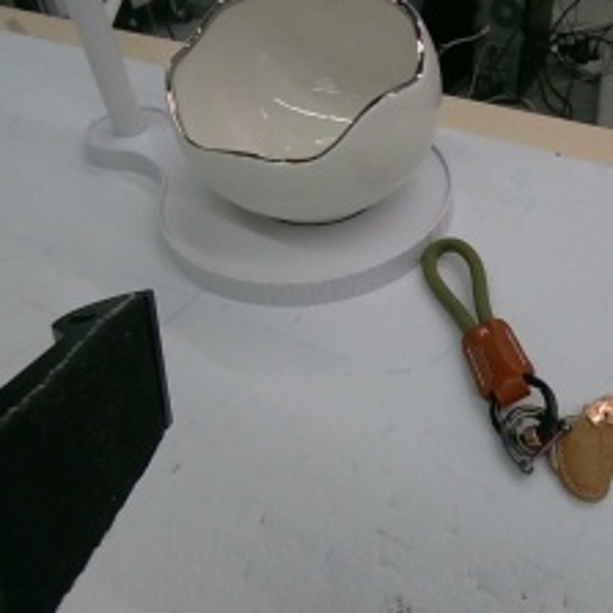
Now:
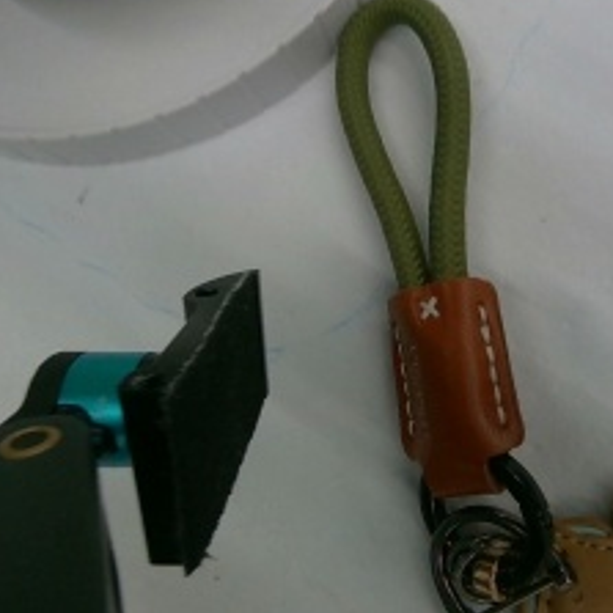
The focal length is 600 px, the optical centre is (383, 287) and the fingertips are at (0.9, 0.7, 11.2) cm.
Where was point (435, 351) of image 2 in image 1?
[489, 344]
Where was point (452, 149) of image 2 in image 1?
[481, 285]
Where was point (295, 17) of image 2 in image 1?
[398, 248]
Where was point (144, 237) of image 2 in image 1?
[330, 332]
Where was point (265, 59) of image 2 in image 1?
[393, 257]
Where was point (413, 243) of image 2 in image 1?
[469, 318]
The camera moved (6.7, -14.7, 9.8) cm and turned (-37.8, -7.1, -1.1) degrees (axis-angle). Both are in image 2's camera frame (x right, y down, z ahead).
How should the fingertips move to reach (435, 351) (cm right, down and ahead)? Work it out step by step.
Match in image 1: (489, 344)
Lens distortion: small
Without the rotation = (489, 344) rotated by (37.8, 7.1, 1.1) degrees = (601, -96)
Shift in y = -96 − 351 = -447 px
Pixels from centre = -96 − 287 = -383 px
Depth = (focal length × move down − pixels from centre × move ahead) ÷ shift = (600 × (-14.7) − (-383) × 9.8) ÷ (-447) = (-8820 − (-3753.4)) ÷ (-447) = -5066.6 ÷ (-447) = 11.3 cm
Right of the camera = (x − centre x) × depth ÷ focal length = (435 − 383) × 11.3 ÷ 600 = 1.0 cm
Down from the camera = (y − centre y) × depth ÷ focal length = (351 − 287) × 11.3 ÷ 600 = 1.2 cm
From the fingertips = (right, down, depth) − fingertips = (1.0, 1.2, 11.3) − (0.9, 0.7, 11.2) = (0.1, 0.5, 0.1) cm
Between the fingers? yes
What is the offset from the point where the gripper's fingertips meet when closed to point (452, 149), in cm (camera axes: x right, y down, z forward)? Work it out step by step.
Match in image 1: (481, 285)
Lens distortion: small
Without the rotation = (481, 285) rotated by (37.8, 7.1, 1.1) degrees = (605, -187)
Shift in y = -187 − 149 = -336 px
Pixels from centre = -187 − 287 = -474 px
Depth = (focal length × move down − pixels from centre × move ahead) ÷ shift = (600 × (-14.7) − (-474) × 9.8) ÷ (-336) = (-8820 − (-4645.2)) ÷ (-336) = -4174.8 ÷ (-336) = 12.4 cm
Right of the camera = (x − centre x) × depth ÷ focal length = (452 − 383) × 12.4 ÷ 600 = 1.4 cm
Down from the camera = (y − centre y) × depth ÷ focal length = (149 − 287) × 12.4 ÷ 600 = -2.9 cm
From the fingertips = (right, down, depth) − fingertips = (1.4, -2.9, 12.4) − (0.9, 0.7, 11.2) = (0.5, -3.6, 1.2) cm
Between the fingers? no
